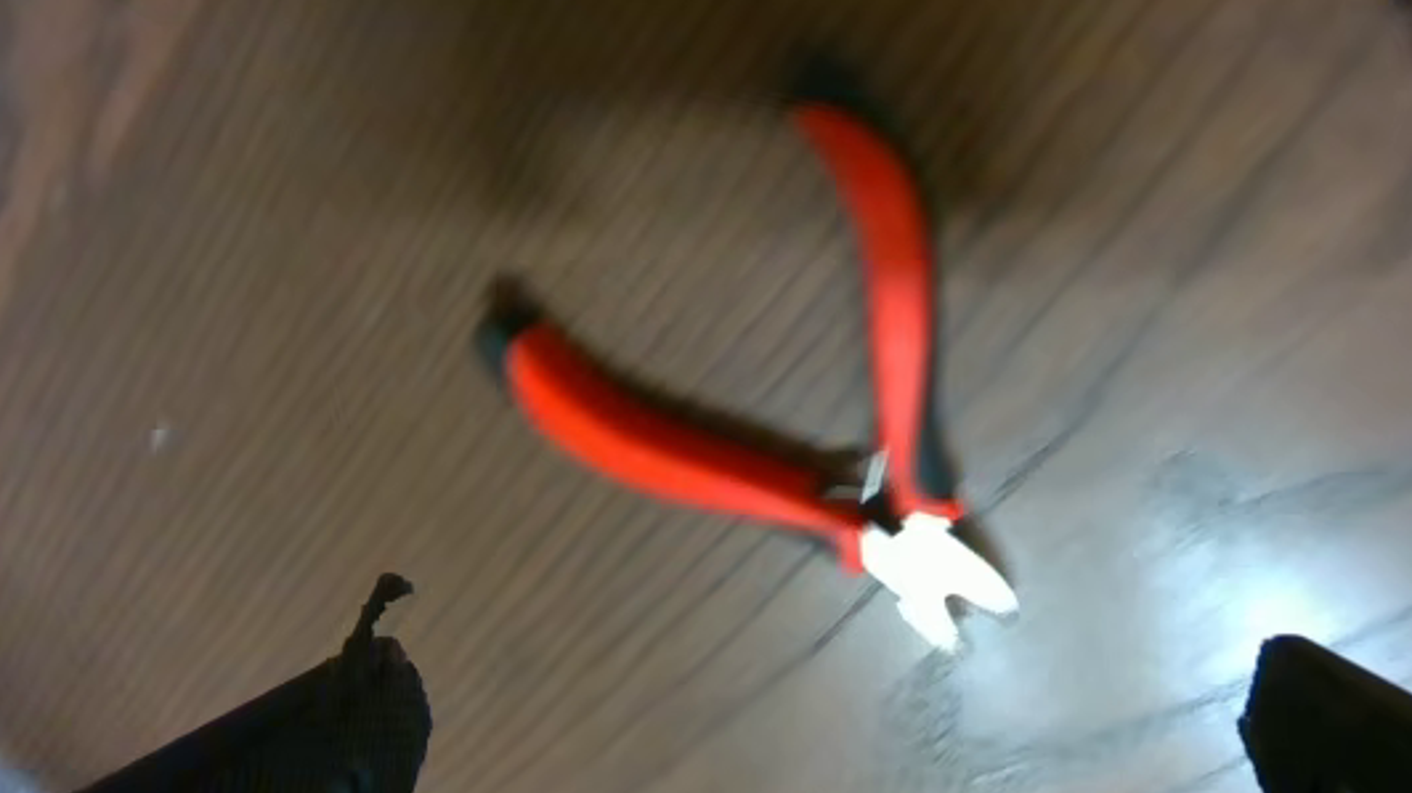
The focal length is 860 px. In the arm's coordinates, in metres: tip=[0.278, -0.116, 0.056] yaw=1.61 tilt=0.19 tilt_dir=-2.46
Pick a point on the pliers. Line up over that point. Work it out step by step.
Pliers: pixel (885, 526)
Spot straight below the gripper: (872, 485)
Error right in the picture ≈ 0.003 m
Error up in the picture ≈ -0.008 m
Picture right, in the arm's axes = (cos(yaw), sin(yaw)) = (cos(1.61), sin(1.61)) = (-0.039, 0.999)
Picture up, in the arm's axes = (-sin(yaw), cos(yaw)) = (-0.999, -0.039)
Move = error right × picture right + error up × picture up = 0.003 × (-0.039, 0.999) + (-0.008) × (-0.999, -0.039) = (0.008, 0.003) m
Goal = tip + move = (0.278, -0.116) + (0.008, 0.003) = (0.286, -0.113) m
Length of the move = √(0.008² + 0.003²) = 0.009 m
Lined up before moving (within 0.02 m)? 0.009 < 0.02, so yes
